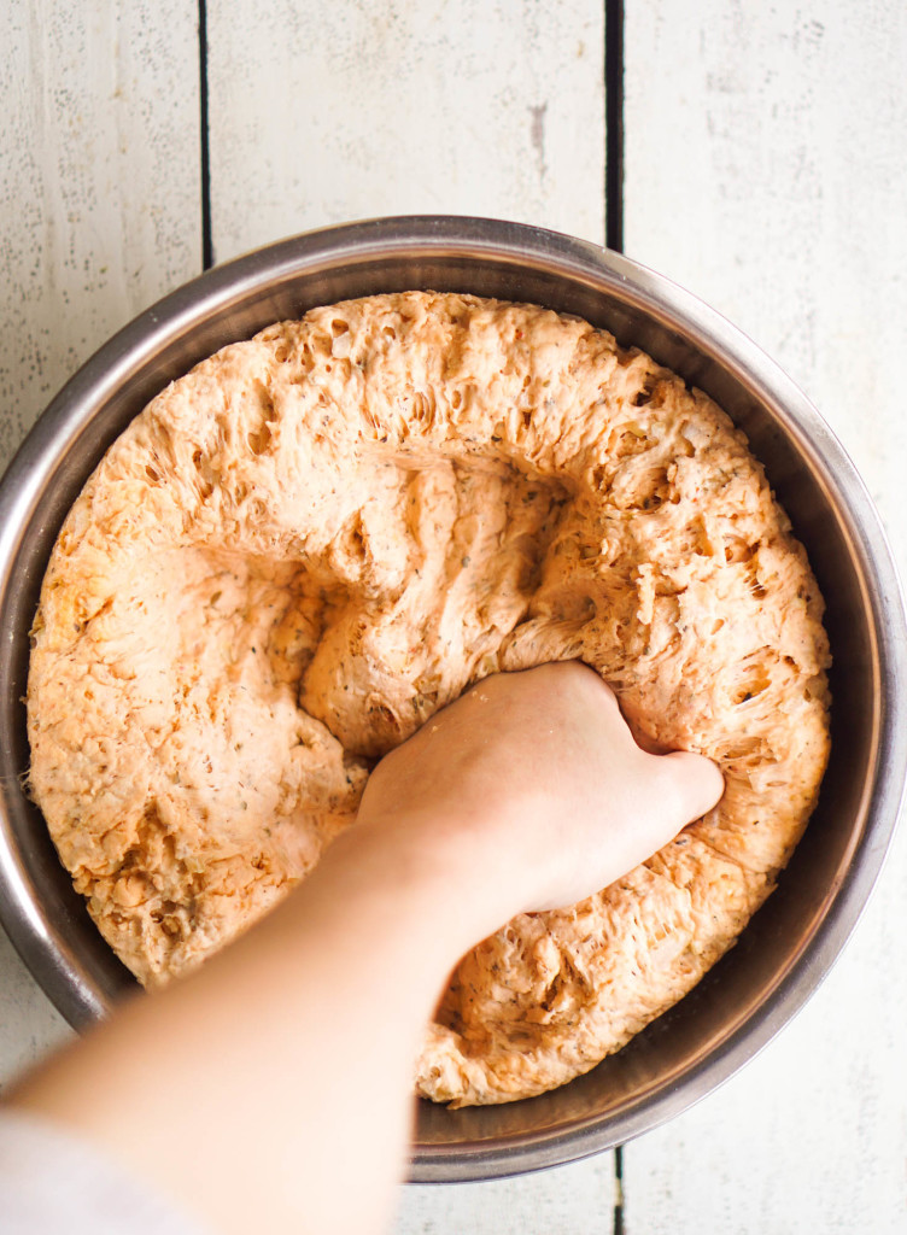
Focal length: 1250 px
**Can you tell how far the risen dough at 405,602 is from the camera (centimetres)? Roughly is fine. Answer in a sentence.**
From where the picture was taken, the risen dough at 405,602 is about 36 centimetres away.

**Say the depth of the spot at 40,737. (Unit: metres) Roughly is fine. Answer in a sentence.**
The spot at 40,737 lies at roughly 0.35 metres from the camera.

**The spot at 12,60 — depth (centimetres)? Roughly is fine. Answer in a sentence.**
Measured from the camera, the spot at 12,60 is 41 centimetres away.

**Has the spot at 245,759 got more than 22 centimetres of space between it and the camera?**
yes

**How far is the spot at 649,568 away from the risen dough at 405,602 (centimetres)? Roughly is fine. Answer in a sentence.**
Measured in 3D, the distance from the spot at 649,568 to the risen dough at 405,602 is 7 centimetres.

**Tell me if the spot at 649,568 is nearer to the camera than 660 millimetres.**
yes

